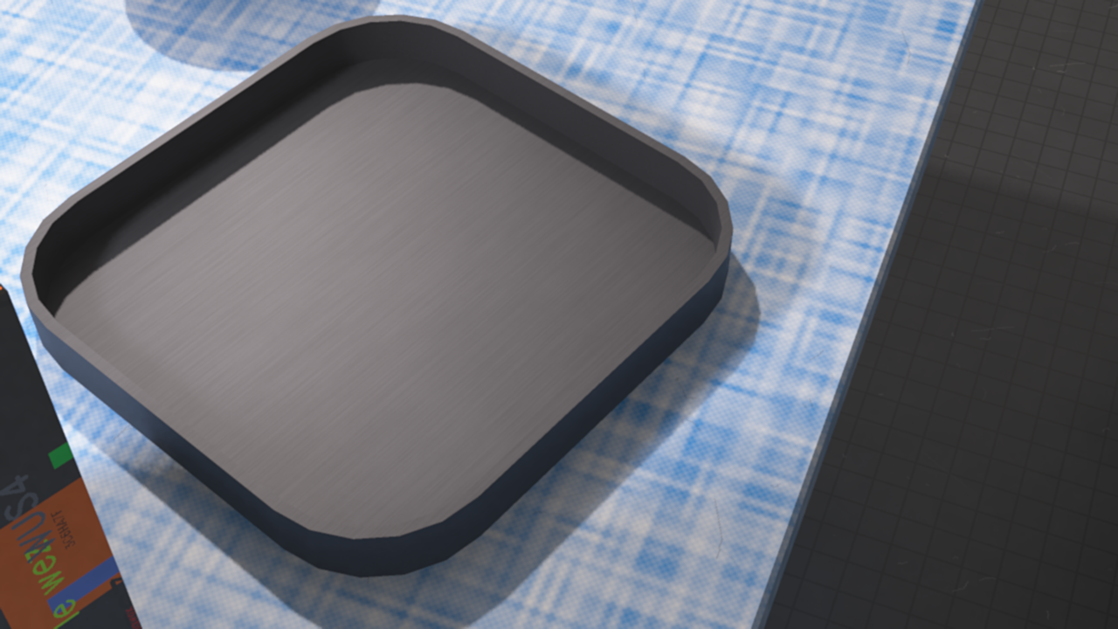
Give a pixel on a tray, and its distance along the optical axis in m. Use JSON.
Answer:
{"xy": [379, 287], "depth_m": 0.605}

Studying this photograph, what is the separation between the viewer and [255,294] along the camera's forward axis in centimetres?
60.2

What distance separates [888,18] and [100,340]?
377mm

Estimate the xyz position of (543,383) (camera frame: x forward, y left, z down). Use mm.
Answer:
(574, 6, 25)

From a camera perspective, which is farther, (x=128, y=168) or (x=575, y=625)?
(x=128, y=168)

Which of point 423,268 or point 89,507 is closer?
point 89,507

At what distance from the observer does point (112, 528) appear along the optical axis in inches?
21.13

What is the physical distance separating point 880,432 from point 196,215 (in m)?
0.812

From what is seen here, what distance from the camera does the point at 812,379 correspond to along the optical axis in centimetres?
57.9

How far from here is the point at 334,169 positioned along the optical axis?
2.126 feet

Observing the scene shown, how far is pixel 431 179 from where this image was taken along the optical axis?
64.4 centimetres

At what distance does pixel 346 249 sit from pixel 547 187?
86 millimetres

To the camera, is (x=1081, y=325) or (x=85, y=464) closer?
(x=85, y=464)

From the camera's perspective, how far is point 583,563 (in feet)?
1.731

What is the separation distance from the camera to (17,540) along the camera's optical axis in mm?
386

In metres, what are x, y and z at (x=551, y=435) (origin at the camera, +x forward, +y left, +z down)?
(0.538, 0.003, 0.042)

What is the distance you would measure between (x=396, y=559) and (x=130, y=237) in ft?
0.632

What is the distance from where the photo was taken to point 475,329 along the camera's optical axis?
59.1cm
